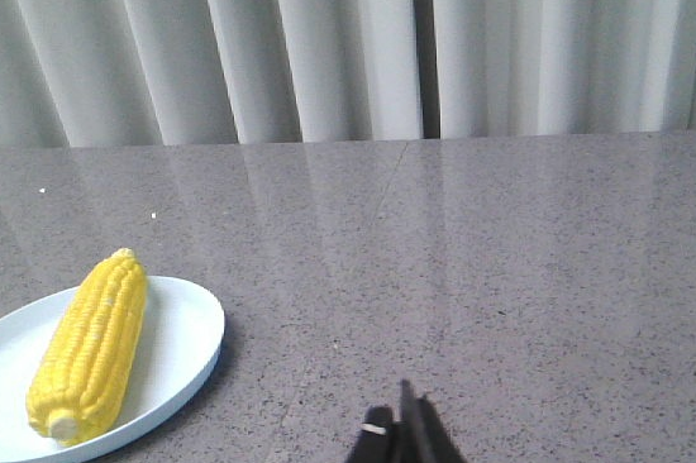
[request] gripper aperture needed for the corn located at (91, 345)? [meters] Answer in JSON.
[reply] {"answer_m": 0.049}
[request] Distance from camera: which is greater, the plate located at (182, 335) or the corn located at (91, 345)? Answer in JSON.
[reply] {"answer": "plate"}
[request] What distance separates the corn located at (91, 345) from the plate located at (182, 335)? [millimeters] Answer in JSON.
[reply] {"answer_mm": 74}
